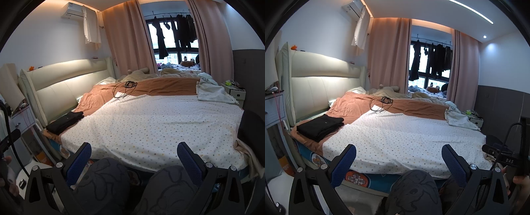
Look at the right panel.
Give me the range from the camera to the point at [463, 61].

Roughly 64.2 inches.

Please compare the orange cover at [357, 105] and the folded black garment at [320, 126] and say which is nearer to the camera.

The folded black garment.

How far is the white dotted sheet at [397, 140] from me, looking through this camera?

Roughly 24.6 inches.

Tell me the distance from the camera to the crumpled white cloth at [459, 118].

Roughly 48.0 inches.

i need the depth for the point at [380, 172]

Roughly 15.7 inches.

If I drew a straight line from the folded black garment at [320, 126] to the white dotted sheet at [397, 140], how long would it be?

Roughly 20.2 inches.

